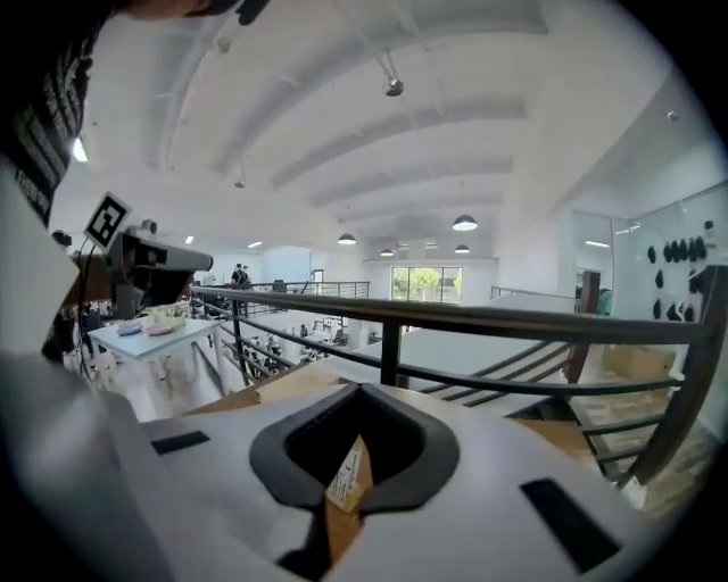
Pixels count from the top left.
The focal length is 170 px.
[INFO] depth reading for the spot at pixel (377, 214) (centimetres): 541
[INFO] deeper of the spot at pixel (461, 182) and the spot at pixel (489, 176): spot at pixel (461, 182)
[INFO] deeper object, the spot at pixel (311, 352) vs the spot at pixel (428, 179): spot at pixel (311, 352)
